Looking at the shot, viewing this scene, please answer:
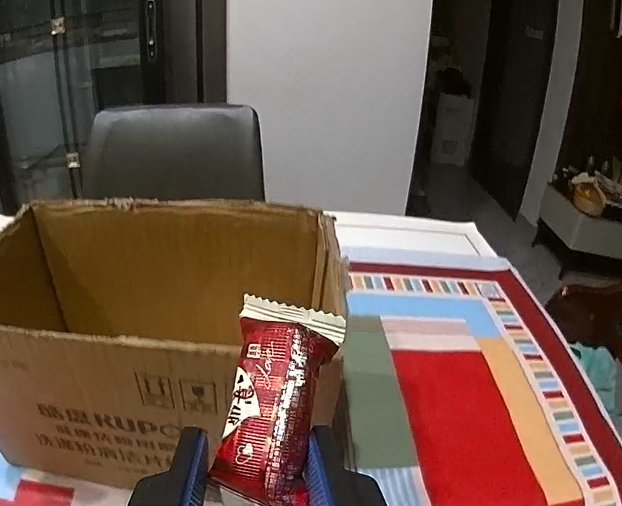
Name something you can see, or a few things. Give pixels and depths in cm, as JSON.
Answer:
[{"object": "red snack packet", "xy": [274, 407], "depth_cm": 10.8}]

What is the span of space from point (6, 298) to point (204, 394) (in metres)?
0.19

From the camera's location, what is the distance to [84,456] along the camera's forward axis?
231mm

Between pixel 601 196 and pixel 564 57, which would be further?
pixel 564 57

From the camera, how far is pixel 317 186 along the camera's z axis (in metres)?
1.44

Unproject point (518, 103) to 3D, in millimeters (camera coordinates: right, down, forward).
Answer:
(1436, -1059, 2693)

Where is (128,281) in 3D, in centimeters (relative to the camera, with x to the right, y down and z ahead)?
(-14.6, 2.0, 33.3)

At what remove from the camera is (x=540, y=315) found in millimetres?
493

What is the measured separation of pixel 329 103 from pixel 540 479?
3.938ft

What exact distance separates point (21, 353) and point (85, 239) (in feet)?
0.49

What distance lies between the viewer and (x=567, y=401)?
36.9 centimetres

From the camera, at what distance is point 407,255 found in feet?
1.94

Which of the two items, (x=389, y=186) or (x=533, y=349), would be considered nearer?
(x=533, y=349)

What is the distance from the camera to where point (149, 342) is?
17.9cm

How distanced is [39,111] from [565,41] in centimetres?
260.5

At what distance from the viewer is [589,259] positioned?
2.11m

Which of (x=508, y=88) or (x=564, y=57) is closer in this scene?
(x=564, y=57)

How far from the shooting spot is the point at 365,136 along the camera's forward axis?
1.36m
